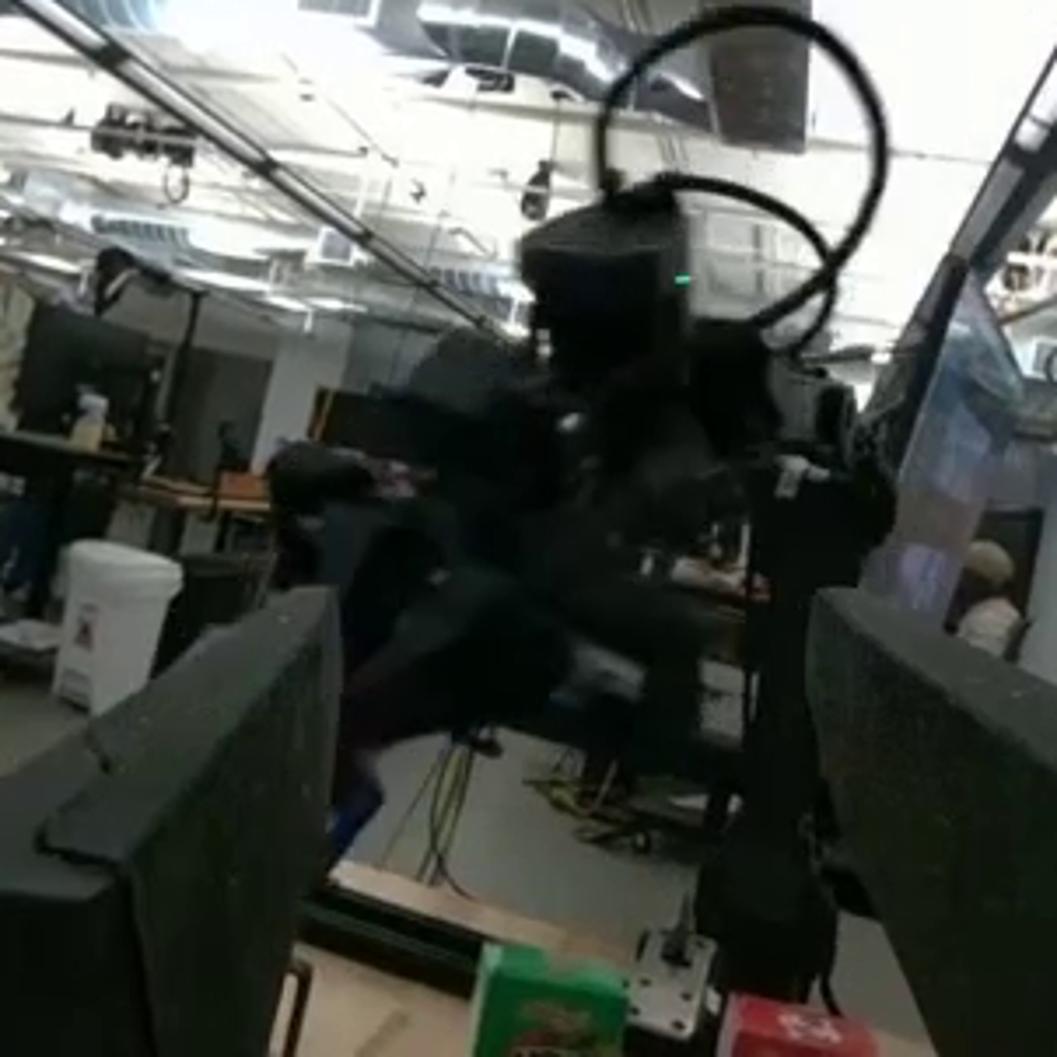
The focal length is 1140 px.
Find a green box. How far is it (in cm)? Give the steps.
Pixel: (547, 999)
Edges: (476, 998), (627, 1007)
Size in the image = sqrt((627 - 476)**2 + (1007 - 998)**2) = 151 px
True size ~ 7.6 cm
Depth = focal length * true size / size in the image = 1140 * 7.6 / 151 = 57.4 cm
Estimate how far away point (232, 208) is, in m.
5.502
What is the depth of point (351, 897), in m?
0.881
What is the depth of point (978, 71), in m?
3.698
